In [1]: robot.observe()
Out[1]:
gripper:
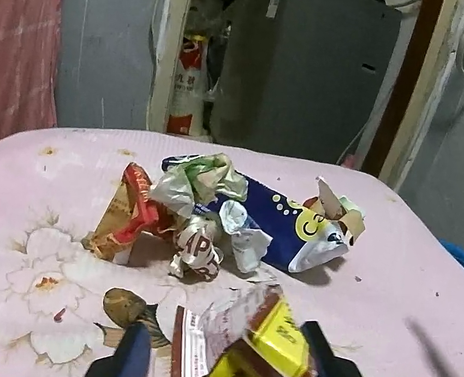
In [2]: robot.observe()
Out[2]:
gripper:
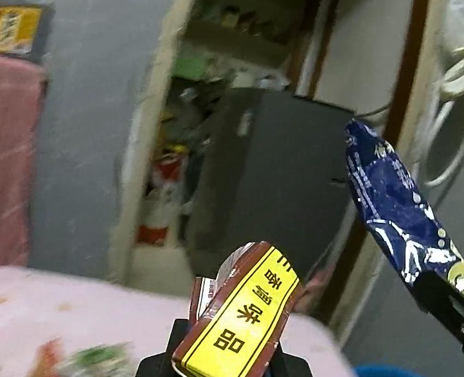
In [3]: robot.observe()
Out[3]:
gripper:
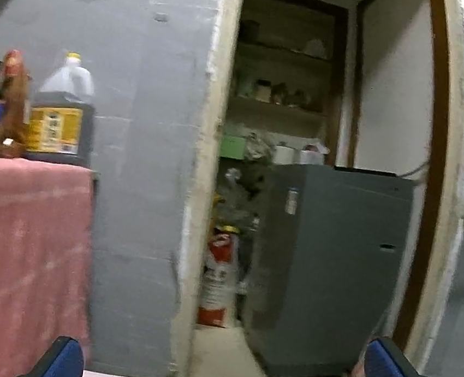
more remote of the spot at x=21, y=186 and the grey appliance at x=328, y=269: the grey appliance at x=328, y=269
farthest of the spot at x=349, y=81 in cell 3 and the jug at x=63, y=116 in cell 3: the spot at x=349, y=81 in cell 3
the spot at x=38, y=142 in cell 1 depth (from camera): 25.8 cm
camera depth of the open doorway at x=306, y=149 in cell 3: 208.2 cm
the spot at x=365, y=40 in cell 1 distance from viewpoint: 109.4 cm
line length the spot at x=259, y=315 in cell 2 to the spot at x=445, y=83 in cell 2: 89.6 cm
